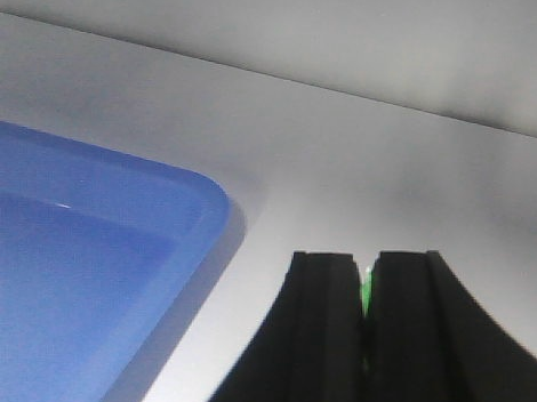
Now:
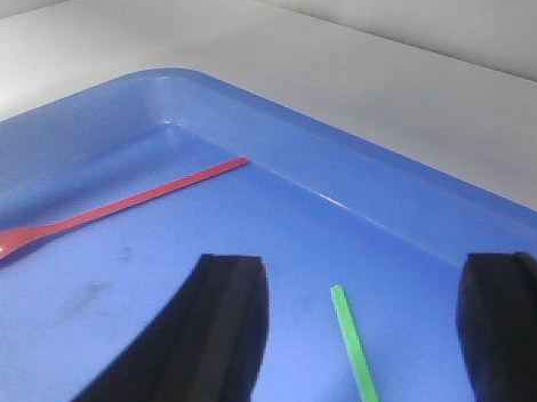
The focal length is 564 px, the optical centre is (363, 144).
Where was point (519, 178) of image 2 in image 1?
[147, 134]
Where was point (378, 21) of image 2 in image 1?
[29, 4]
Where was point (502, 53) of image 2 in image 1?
[149, 29]
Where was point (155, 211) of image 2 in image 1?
out of view
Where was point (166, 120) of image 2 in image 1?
out of view
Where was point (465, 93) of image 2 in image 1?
[112, 67]
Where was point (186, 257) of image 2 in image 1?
out of view
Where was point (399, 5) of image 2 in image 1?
out of view
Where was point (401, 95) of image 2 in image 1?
[46, 74]
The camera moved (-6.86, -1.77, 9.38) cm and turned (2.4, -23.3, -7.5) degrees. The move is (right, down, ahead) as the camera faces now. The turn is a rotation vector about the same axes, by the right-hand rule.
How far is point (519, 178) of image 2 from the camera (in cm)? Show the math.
Same point in image 1: (147, 134)
Lens distortion: small
Without the rotation = (147, 134) rotated by (-2.4, 23.3, 7.5) degrees = (387, 146)
Parallax in x = 387 - 519 = -132 px
Pixels from centre = 387 - 363 = 24 px
Depth = (focal length * move right - pixels from centre * move ahead) / parallax = (564 * (-6.86) - 24 * 9.38) / (-132) = (-3869.04 - 225.12) / (-132) = -4094.16 / (-132) = 31.0 cm
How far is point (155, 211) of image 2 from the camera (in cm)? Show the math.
Same point in image 1: out of view, so can't triangulate
Depth ~ 28.5 cm
